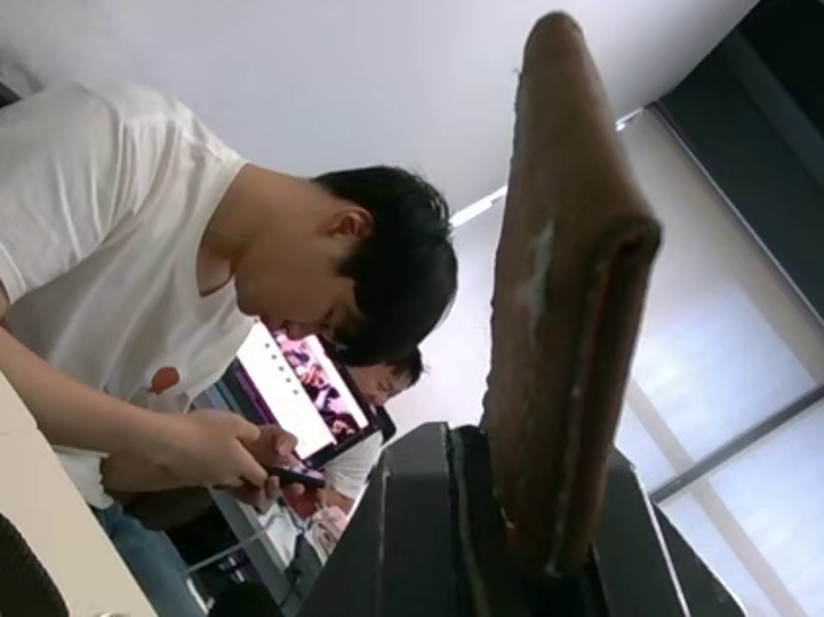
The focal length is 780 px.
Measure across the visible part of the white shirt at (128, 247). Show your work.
Physical span ≈ 41.4 cm
Edge pixels: (27, 98), (216, 377)
Apparent span = √((216 - 27)² + (377 - 98)²) = 337 px
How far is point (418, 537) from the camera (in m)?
0.068
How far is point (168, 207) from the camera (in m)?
0.839
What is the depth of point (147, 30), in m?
0.910
